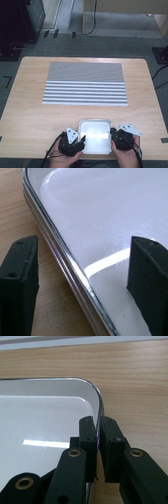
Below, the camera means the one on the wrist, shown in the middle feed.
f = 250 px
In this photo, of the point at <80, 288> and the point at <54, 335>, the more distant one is the point at <54, 335>.
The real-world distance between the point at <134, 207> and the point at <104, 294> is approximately 6.6 cm.
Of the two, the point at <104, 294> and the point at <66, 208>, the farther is the point at <66, 208>.
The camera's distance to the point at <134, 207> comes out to 15.3 cm.
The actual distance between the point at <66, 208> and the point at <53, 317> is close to 6.0 cm.
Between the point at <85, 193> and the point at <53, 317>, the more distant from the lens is the point at <85, 193>.
